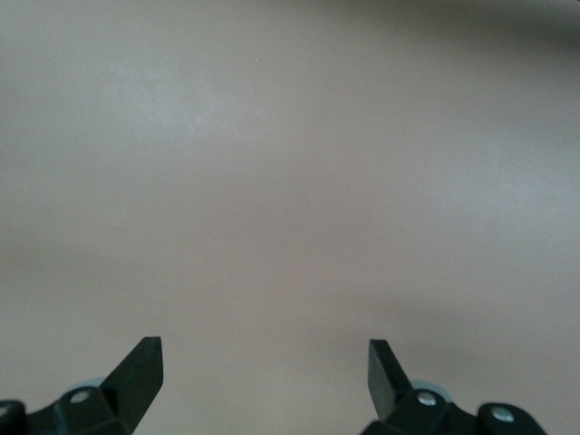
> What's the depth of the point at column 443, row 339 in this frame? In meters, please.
I'd say 0.582 metres.
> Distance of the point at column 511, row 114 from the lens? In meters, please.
Depth: 0.545 metres.
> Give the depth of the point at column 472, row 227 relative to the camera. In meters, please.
It's about 0.564 metres away.
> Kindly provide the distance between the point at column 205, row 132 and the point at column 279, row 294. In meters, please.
I get 0.289 metres.
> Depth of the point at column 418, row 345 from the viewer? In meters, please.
Roughly 0.584 metres from the viewpoint.
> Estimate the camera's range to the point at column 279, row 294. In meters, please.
About 0.582 metres from the camera.
